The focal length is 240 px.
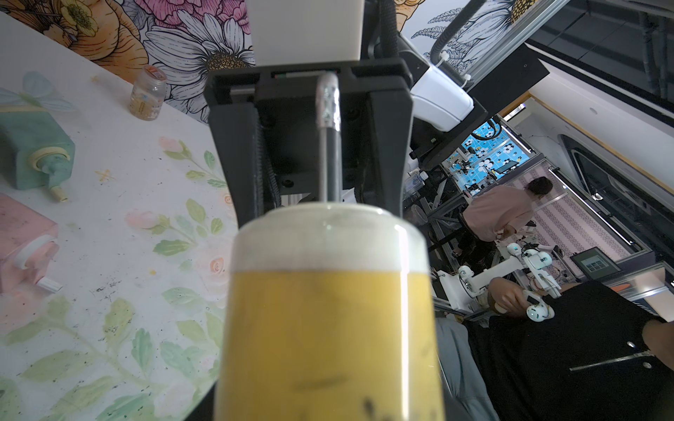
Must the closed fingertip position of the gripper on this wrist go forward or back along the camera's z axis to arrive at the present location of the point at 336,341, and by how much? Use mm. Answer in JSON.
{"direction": "back", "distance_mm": 53}

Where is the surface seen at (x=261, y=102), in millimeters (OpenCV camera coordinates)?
(-30, -42, 106)

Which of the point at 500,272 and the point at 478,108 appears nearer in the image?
the point at 478,108

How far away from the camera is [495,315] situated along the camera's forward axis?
0.955 meters

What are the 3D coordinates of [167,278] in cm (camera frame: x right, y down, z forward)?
(-24.9, 10.8, 36.5)

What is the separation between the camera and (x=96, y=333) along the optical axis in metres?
0.284

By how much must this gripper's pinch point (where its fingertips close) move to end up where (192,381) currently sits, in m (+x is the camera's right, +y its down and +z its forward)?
(-0.184, 0.174, 0.223)

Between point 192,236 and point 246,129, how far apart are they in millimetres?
398

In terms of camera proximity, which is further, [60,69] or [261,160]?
[60,69]

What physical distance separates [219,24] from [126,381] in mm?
614

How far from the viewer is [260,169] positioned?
0.100 meters

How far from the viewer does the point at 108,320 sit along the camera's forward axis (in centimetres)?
29.7

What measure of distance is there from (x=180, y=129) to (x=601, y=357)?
1.252 meters

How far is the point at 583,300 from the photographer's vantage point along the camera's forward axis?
75.1cm

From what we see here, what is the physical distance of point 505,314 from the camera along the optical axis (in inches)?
35.53

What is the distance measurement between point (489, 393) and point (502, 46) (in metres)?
1.018

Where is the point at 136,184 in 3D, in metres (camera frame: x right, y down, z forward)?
(-0.337, -0.032, 0.413)

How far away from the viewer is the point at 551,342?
75.4 centimetres

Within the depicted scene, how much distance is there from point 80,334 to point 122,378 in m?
0.068

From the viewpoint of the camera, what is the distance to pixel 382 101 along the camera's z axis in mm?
104

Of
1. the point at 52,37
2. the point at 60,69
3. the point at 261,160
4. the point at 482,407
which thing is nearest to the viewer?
the point at 261,160

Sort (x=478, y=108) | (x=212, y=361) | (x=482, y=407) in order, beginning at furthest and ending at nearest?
(x=482, y=407) > (x=478, y=108) > (x=212, y=361)

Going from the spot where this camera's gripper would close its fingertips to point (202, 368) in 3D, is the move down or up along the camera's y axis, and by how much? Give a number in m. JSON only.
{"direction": "down", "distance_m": 0.167}

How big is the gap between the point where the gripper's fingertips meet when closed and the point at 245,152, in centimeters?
7.9

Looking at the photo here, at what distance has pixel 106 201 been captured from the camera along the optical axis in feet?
1.204

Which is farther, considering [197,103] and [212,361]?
[197,103]

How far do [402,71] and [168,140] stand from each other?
54.8cm
